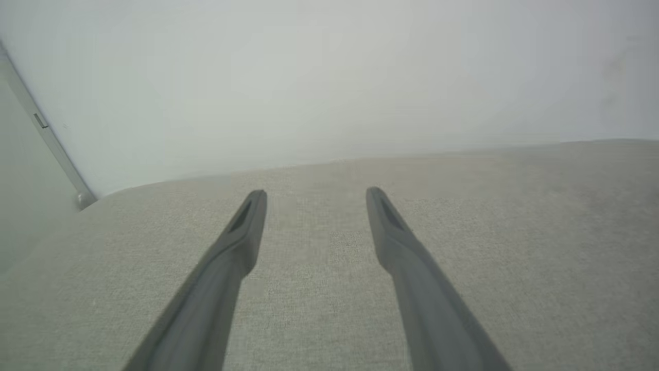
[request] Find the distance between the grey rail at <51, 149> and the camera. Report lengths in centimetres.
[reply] 61.3 cm
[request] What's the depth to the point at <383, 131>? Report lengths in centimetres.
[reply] 62.8 cm
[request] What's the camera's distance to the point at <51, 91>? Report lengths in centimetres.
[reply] 56.3 cm
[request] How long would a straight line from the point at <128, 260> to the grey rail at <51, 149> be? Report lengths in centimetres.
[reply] 62.2 cm
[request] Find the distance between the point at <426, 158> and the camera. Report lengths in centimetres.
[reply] 43.2 cm
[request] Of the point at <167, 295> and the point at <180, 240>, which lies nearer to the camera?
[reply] the point at <167, 295>
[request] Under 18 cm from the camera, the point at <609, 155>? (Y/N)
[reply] N
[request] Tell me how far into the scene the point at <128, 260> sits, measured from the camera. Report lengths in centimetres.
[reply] 27.5 cm
